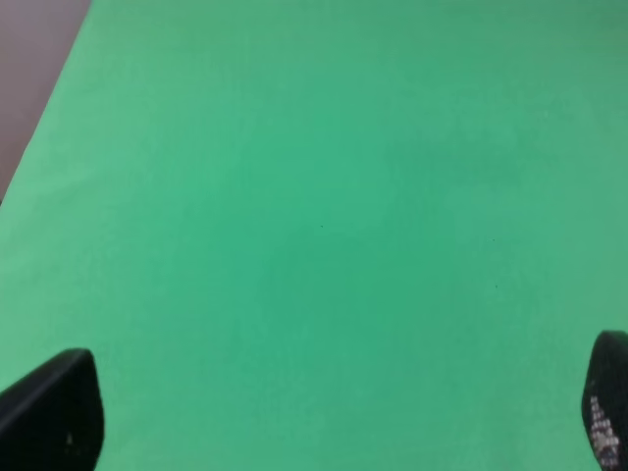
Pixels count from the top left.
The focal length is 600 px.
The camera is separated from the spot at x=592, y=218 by 45 cm.
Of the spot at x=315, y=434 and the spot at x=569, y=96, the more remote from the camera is the spot at x=569, y=96.
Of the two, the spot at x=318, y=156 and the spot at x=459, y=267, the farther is the spot at x=318, y=156.
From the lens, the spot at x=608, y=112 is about 51 cm away.
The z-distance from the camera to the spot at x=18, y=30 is 71 cm.
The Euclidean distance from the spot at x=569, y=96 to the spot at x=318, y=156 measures 23 cm.
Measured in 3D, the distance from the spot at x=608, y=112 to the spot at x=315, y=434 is 37 cm.
